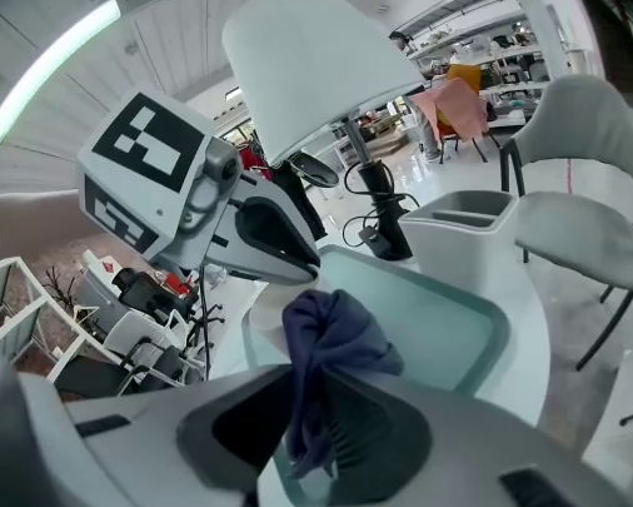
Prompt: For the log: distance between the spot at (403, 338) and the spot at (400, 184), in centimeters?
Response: Approximately 233.3 centimeters

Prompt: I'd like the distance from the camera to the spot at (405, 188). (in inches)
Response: Approximately 78.1 inches

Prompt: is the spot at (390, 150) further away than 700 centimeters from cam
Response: Nope

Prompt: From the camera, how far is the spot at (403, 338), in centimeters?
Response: Approximately 17.1 centimeters

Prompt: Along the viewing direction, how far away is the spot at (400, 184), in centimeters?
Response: Approximately 211.8 centimeters

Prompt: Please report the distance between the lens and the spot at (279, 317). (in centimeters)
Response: Approximately 14.2 centimeters

